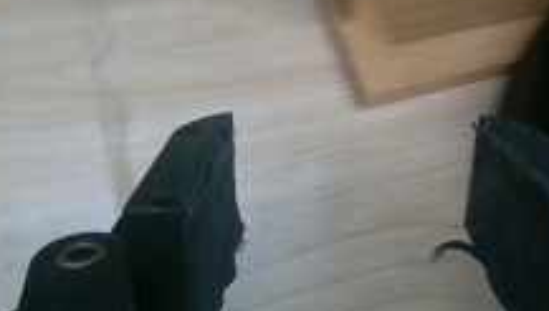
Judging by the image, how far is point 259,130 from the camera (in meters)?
0.213

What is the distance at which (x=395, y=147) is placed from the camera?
0.689 ft

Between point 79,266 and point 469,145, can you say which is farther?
point 469,145

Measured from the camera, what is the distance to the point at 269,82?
22.5 centimetres

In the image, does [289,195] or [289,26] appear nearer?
[289,195]

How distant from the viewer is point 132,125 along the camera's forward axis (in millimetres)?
214

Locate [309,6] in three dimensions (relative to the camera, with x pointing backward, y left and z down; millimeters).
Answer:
(-245, -16, -67)

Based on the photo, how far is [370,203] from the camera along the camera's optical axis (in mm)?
198

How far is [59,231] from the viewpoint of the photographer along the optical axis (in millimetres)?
193

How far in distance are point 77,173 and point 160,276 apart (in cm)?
13.9

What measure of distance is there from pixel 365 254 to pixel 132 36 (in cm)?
13.3

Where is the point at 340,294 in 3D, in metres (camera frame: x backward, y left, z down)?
(-0.182, -0.022, 0.046)

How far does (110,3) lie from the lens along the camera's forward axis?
0.803ft

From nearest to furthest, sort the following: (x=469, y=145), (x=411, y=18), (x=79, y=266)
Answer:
(x=79, y=266)
(x=469, y=145)
(x=411, y=18)

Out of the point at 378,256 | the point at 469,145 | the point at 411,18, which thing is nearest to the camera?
the point at 378,256

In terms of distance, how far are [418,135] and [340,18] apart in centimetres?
6.0

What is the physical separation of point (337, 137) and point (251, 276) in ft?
0.207

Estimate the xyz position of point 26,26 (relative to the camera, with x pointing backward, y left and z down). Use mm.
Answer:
(-238, 105, -55)

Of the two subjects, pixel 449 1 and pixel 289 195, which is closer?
pixel 289 195

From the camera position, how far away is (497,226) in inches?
3.62

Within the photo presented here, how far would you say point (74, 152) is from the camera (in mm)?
208

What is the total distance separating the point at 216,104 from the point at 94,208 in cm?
6.0

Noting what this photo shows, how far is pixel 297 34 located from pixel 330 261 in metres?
0.102
